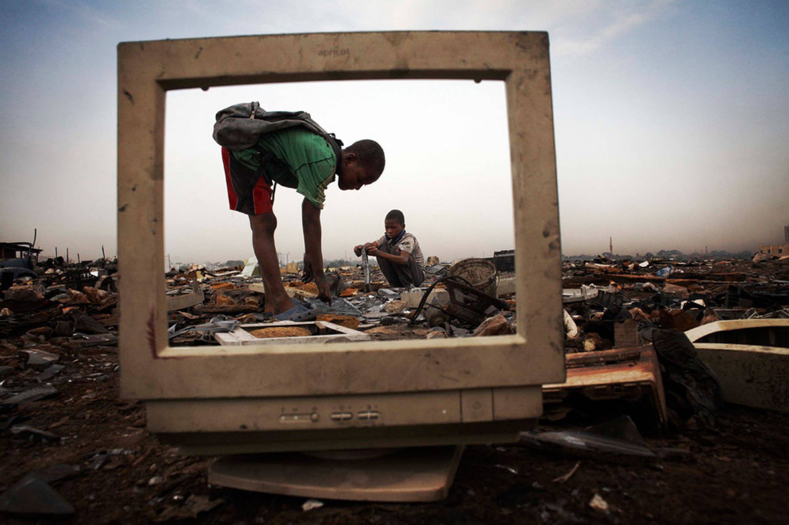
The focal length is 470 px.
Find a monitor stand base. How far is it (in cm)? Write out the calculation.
Location: (343, 473)
Edges: (208, 475), (454, 473)
Size in pixels = √((454 − 208)² + (475 − 473)²) = 246 px
True size ≈ 24.0 cm
Depth = focal length × true size ÷ size in pixels = 470 × 24.0 ÷ 246 = 45.9 cm
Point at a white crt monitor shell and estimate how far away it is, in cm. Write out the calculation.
Location: (341, 369)
Edges: (118, 224), (559, 306)
Size in pixels = √((559 − 118)² + (306 − 224)²) = 449 px
True size ≈ 41.2 cm
Depth = focal length × true size ÷ size in pixels = 470 × 41.2 ÷ 449 = 43.1 cm
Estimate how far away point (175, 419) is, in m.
0.43
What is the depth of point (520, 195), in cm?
43.2
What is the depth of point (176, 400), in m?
0.43
